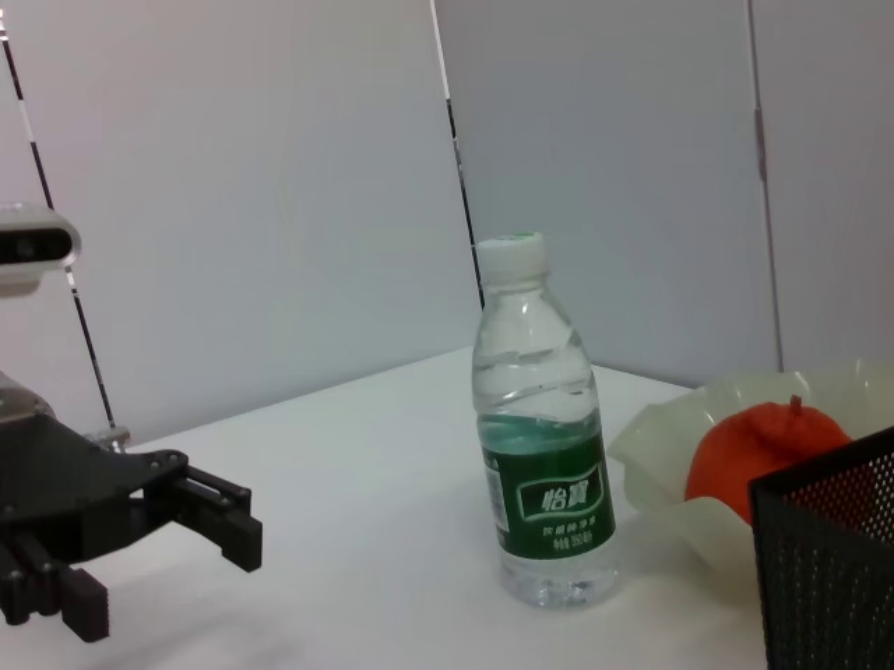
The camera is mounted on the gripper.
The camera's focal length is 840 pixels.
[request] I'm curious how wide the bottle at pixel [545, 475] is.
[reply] 58 mm
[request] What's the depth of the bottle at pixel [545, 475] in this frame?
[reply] 386 mm
